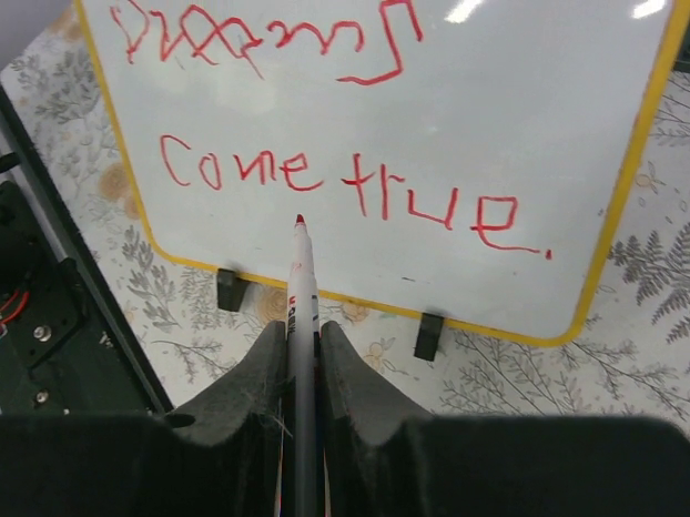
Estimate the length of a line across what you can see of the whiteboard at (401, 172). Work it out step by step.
Actual span: about 29.5 cm
Edges: (130, 172), (632, 172)
Span in the image = 632 - 130 = 502 px
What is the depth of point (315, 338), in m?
0.138
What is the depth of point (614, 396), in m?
0.274
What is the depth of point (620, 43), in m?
0.179
